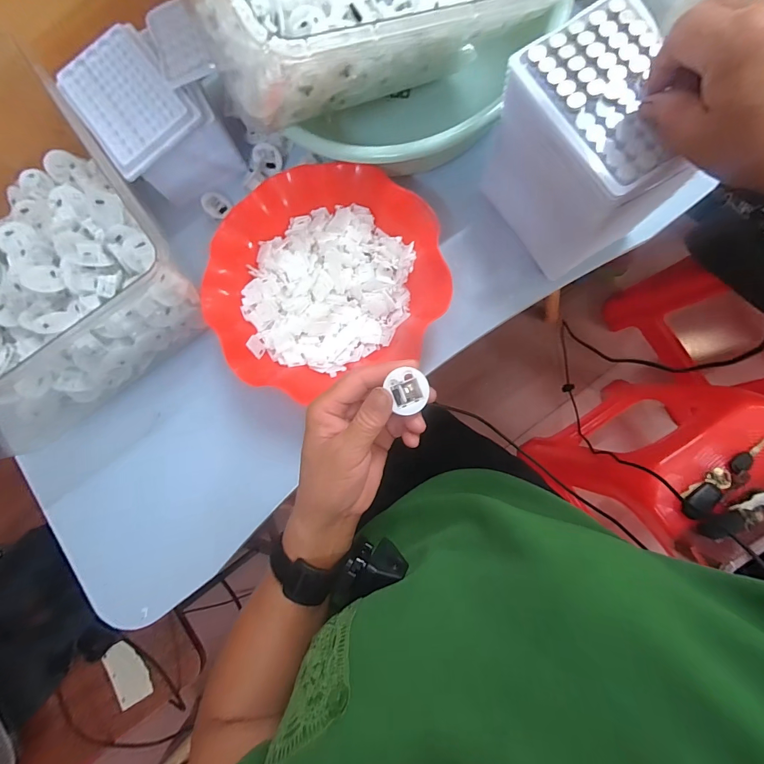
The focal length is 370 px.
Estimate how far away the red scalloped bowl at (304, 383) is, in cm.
37.6
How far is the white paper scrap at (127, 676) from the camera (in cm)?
54.9
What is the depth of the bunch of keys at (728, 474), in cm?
55.5
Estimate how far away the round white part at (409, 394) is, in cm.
26.6
